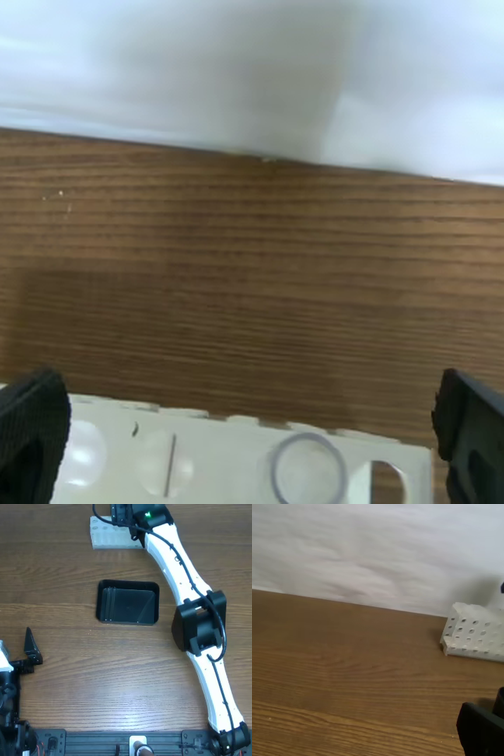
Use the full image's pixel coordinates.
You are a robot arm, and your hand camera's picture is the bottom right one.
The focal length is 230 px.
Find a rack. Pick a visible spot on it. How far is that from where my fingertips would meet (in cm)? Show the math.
Where the fingertips would meet: at (344, 716), depth: about 9.6 cm
Rack: at (497, 635), depth: about 43.0 cm
Ahead = object depth - fingertip depth = 43.0 - 9.6 = 33.4 cm
Right of the fingertips: about 28.9 cm
Down from the fingertips: about -3.0 cm
Straight-line distance = sqrt(ahead^2 + right^2 + down^2) = sqrt(33.4^2 + 28.9^2 + (-3.0)^2) = 44.3 cm
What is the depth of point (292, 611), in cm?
56.0
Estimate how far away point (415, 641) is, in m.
0.494
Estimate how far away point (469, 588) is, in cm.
57.4
